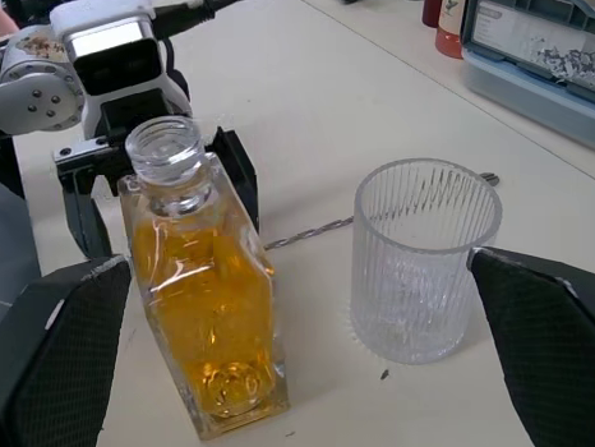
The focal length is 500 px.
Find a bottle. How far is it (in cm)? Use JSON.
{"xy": [204, 273], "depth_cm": 18.9}
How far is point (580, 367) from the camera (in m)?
0.070
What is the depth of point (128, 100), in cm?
25.9
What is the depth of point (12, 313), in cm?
6.9
